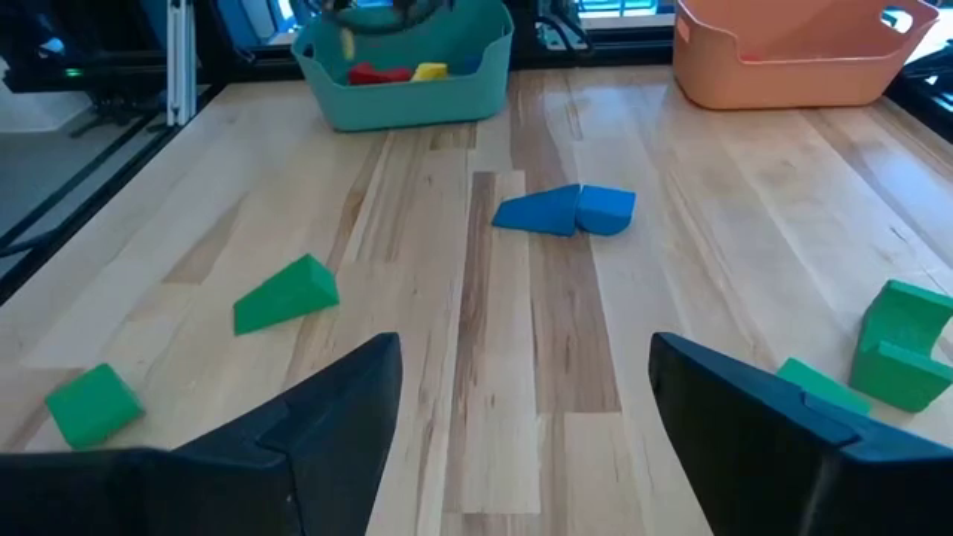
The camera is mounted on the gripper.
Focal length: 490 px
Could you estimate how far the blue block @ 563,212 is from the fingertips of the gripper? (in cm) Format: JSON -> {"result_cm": 24.3}
